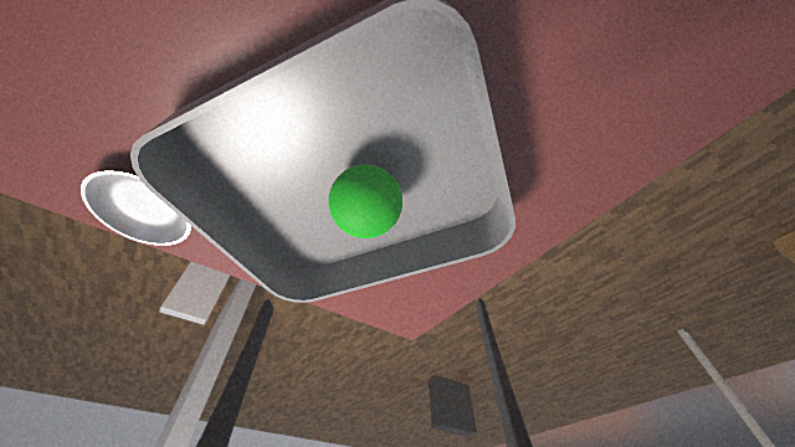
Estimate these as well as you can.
Question: Distance-wise, which is closer to the fingertips: the ball near column 365, row 201 or the bowl near column 132, row 209?
A) the bowl
B) the ball
Answer: B

Question: Distance-wise, which is closer to the fingertips: pixel column 237, row 143 or the tray near column 331, row 126?
A) pixel column 237, row 143
B) the tray near column 331, row 126
Answer: B

Question: Operator question: is pixel column 295, row 174 to the gripper's left in this view?
A) No
B) Yes
Answer: B

Question: Would the hand remain short of pixel column 295, row 174 following a 10 inches forward move along its axis?
A) No
B) Yes
Answer: A

